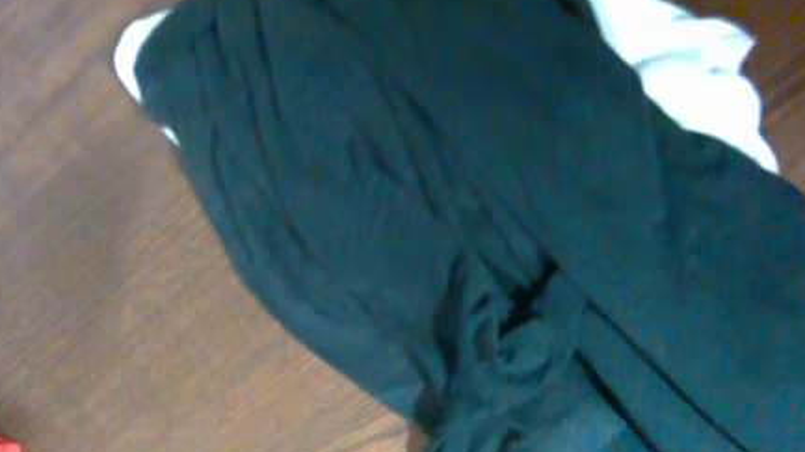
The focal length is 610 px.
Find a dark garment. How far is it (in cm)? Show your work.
Location: (590, 294)
Edges: (431, 440), (714, 142)
Span in pixels = √((714 - 431)² + (440 - 142)²) = 411 px
True span ≈ 23.8 cm
Depth = focal length × true span / span in pixels = 610 × 23.8 / 411 = 35.3 cm
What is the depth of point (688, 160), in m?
0.35
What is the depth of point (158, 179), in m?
0.40
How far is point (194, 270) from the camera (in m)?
0.39
